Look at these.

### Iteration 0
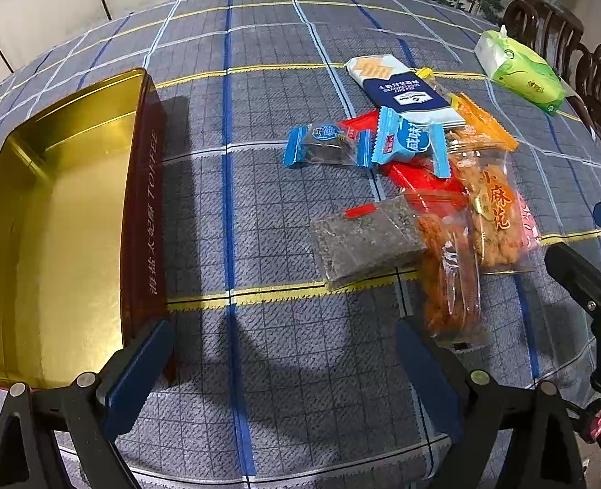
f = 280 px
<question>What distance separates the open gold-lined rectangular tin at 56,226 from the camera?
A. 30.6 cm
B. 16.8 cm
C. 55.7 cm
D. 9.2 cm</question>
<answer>B. 16.8 cm</answer>

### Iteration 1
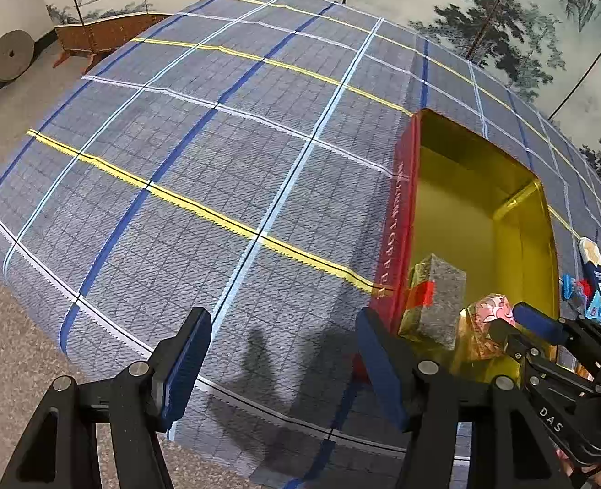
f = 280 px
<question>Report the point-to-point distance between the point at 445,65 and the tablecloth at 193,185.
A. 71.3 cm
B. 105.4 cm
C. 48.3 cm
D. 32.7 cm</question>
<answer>C. 48.3 cm</answer>

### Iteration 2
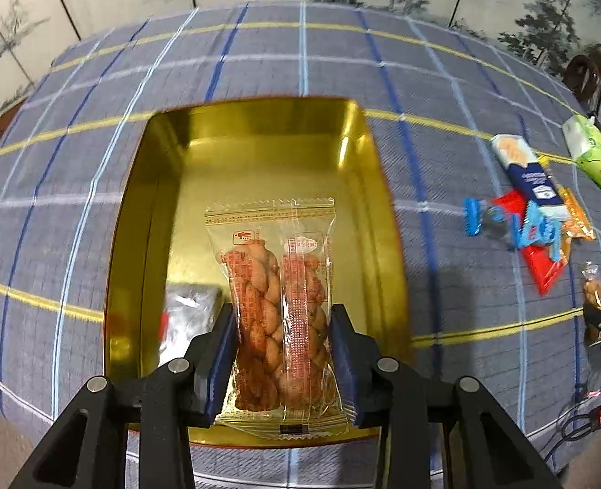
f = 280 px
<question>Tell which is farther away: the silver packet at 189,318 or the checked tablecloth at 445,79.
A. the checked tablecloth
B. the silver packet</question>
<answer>A. the checked tablecloth</answer>
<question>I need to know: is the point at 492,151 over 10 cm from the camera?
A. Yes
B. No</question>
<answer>A. Yes</answer>
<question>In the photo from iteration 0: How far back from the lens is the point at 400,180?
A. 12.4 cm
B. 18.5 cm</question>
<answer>B. 18.5 cm</answer>

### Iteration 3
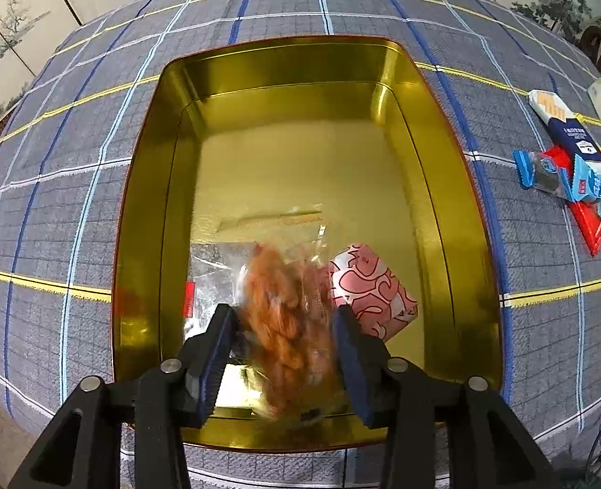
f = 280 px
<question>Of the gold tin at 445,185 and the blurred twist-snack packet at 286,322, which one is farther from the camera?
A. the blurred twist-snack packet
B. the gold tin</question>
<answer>B. the gold tin</answer>
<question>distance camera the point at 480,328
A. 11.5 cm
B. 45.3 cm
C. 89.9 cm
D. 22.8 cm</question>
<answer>A. 11.5 cm</answer>
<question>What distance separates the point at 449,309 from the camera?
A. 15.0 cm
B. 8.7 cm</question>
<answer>A. 15.0 cm</answer>

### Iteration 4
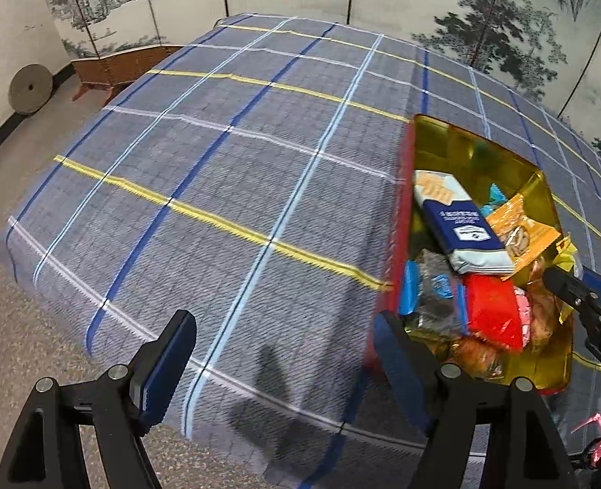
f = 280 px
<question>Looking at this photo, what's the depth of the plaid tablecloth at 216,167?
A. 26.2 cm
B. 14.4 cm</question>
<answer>A. 26.2 cm</answer>
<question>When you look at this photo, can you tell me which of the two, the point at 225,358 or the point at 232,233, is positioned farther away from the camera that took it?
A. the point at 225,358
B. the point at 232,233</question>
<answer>B. the point at 232,233</answer>

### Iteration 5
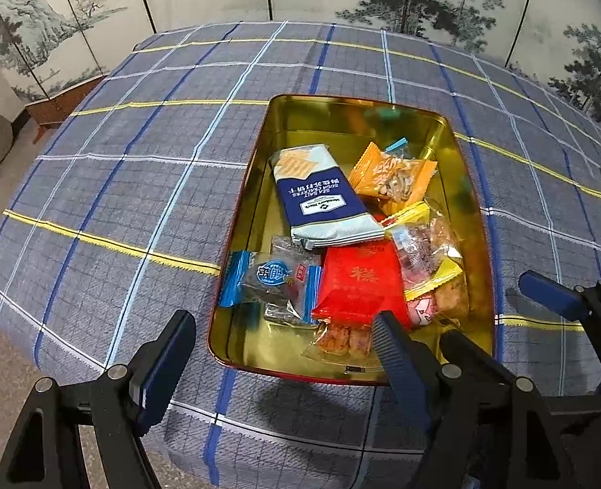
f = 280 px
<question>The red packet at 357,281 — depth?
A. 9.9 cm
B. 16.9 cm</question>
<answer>B. 16.9 cm</answer>
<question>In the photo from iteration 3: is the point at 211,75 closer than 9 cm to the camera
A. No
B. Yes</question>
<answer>A. No</answer>
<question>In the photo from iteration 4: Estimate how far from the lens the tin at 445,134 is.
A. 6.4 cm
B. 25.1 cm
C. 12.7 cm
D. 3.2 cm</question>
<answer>B. 25.1 cm</answer>
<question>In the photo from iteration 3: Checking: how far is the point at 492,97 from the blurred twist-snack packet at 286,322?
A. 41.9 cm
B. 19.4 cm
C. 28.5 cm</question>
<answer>C. 28.5 cm</answer>
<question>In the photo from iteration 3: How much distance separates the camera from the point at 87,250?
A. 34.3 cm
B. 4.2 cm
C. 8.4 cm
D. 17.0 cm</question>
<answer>D. 17.0 cm</answer>
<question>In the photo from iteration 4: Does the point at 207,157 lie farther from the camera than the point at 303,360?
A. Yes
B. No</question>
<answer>A. Yes</answer>
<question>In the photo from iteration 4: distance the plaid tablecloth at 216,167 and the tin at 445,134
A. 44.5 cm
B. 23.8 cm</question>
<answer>B. 23.8 cm</answer>
